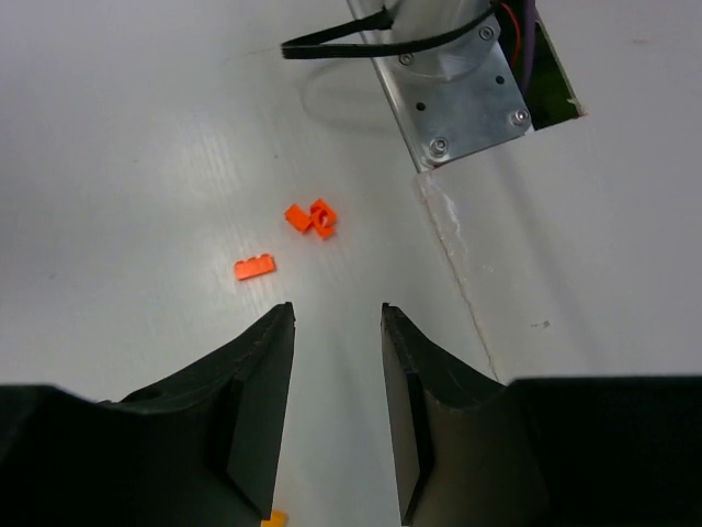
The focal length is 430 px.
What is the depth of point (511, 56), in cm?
29.8
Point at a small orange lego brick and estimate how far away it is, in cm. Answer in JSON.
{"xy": [259, 266], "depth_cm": 26.9}
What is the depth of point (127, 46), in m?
0.281
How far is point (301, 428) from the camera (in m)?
0.263
